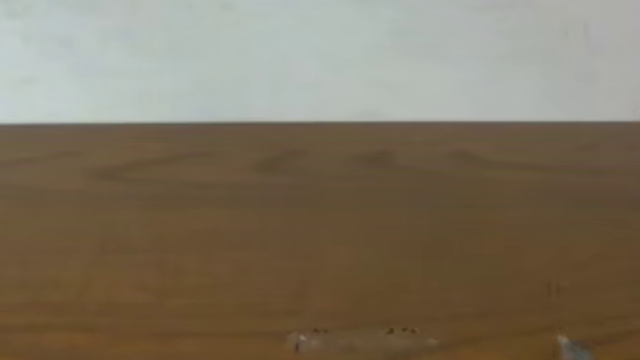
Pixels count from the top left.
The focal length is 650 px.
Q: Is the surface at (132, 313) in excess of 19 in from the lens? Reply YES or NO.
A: NO
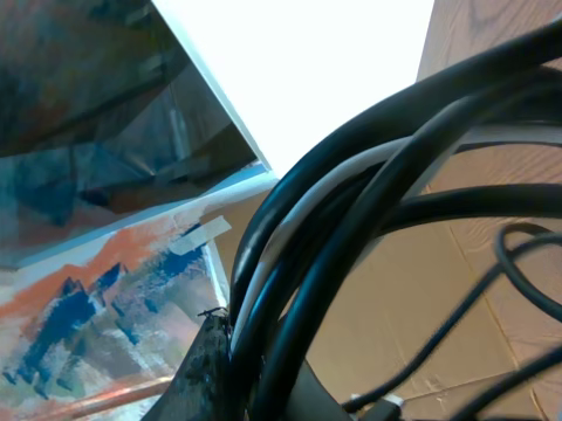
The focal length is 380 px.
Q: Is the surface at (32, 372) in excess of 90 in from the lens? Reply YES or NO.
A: NO
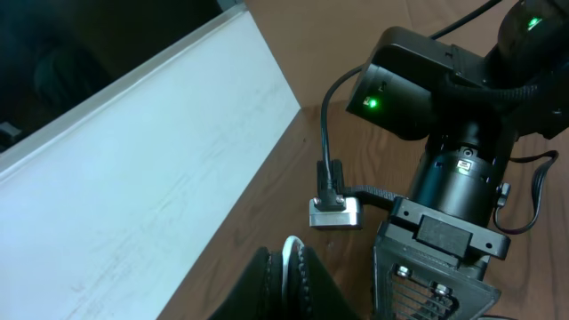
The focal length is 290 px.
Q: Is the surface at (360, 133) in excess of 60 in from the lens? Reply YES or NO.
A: NO
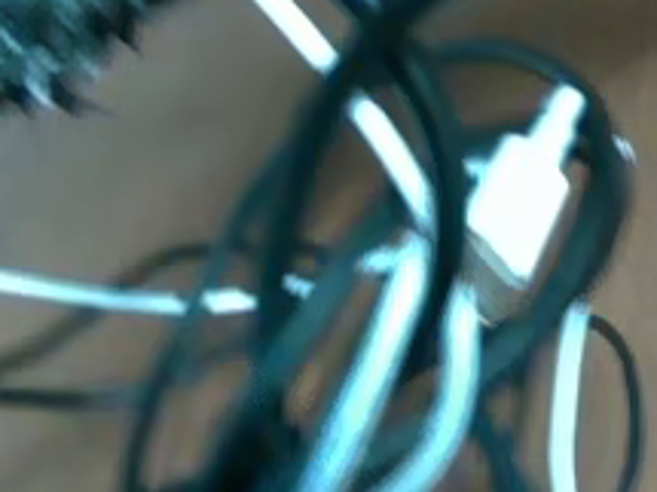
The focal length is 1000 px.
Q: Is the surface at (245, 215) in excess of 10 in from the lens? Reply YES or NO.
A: YES
